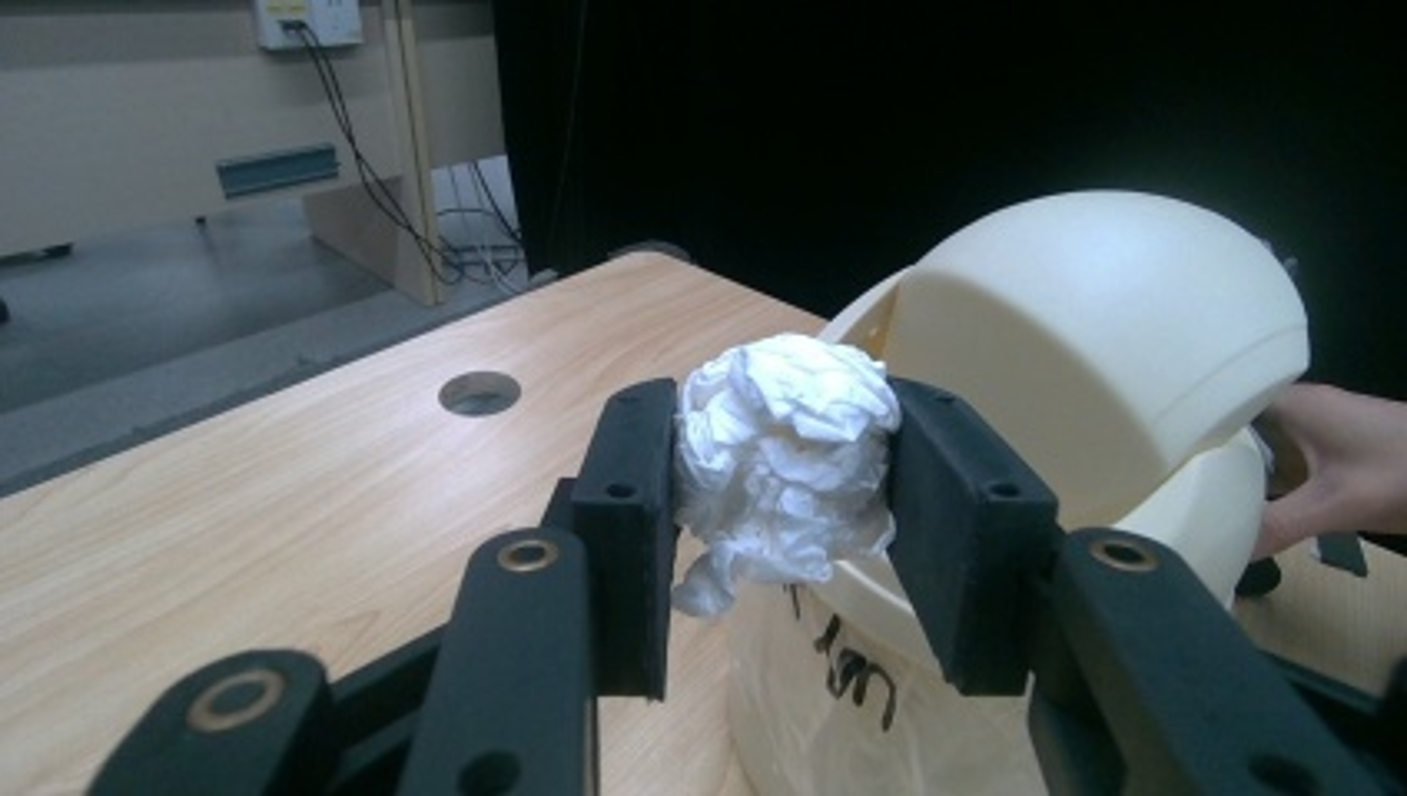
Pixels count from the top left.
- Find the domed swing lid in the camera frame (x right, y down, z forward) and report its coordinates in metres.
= (0.089, -0.012, 0.161)
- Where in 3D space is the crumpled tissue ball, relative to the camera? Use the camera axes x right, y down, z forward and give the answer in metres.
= (0.011, 0.007, 0.094)
